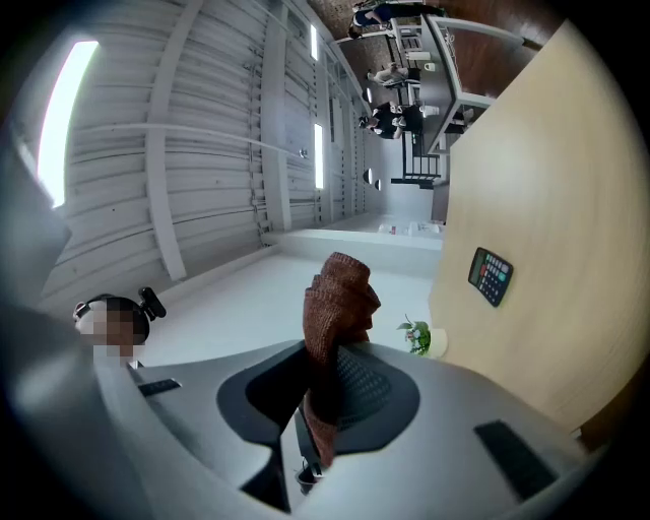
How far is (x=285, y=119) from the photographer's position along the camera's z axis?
7.035 feet

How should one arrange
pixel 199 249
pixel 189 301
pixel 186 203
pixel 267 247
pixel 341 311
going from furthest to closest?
pixel 267 247, pixel 199 249, pixel 186 203, pixel 189 301, pixel 341 311

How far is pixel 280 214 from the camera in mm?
2210

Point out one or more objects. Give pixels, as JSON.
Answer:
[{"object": "calculator", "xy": [491, 275]}]

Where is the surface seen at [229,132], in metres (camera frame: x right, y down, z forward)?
(-1.255, -1.654, 1.467)

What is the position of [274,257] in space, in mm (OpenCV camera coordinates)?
(-662, -14, 1968)

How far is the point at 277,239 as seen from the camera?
210.2 cm

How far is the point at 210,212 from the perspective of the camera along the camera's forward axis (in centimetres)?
153.3

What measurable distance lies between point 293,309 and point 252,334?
309 mm

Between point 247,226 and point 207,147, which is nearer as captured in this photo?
point 207,147

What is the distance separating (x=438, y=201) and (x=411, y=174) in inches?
48.25

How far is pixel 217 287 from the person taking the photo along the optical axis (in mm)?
1247

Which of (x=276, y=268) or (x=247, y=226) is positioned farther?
(x=247, y=226)

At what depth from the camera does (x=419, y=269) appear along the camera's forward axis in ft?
4.460

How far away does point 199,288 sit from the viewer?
1193 mm

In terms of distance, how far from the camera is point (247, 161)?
1824 mm

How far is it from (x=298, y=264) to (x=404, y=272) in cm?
113.8

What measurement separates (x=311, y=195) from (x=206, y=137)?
2354 millimetres
